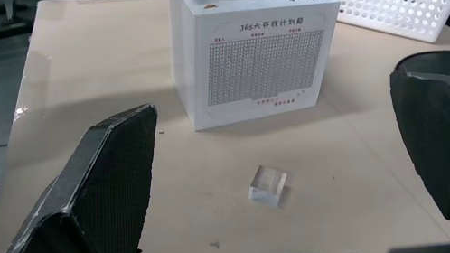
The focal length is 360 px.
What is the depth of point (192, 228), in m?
0.31
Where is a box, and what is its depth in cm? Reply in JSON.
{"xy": [251, 40], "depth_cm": 37.2}
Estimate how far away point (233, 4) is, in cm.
36.1
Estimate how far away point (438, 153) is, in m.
0.08
